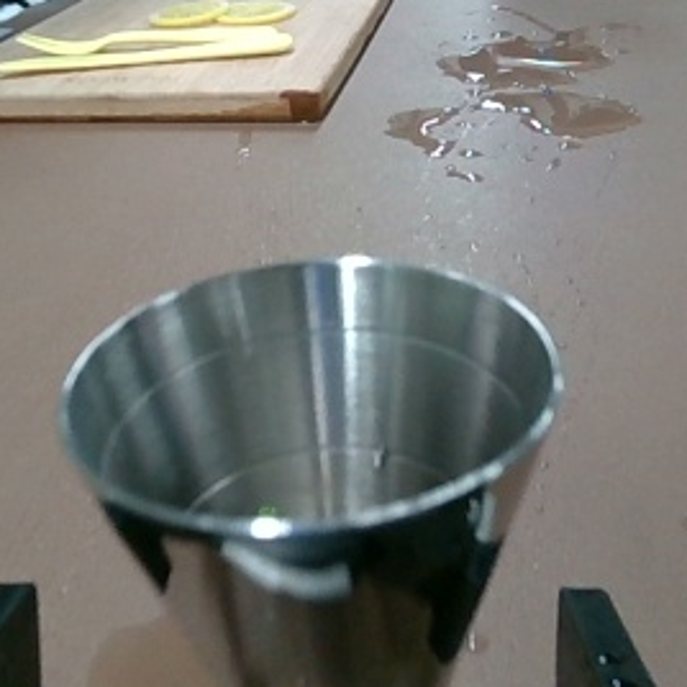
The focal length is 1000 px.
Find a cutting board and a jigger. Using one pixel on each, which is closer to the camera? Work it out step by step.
Cutting board: at (293, 85), depth: about 53.4 cm
Jigger: at (306, 439), depth: about 11.6 cm
Depths: 11.6 < 53.4
Closer to the camera: jigger
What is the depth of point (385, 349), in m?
0.114
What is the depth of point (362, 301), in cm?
11.4
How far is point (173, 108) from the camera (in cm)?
53.6
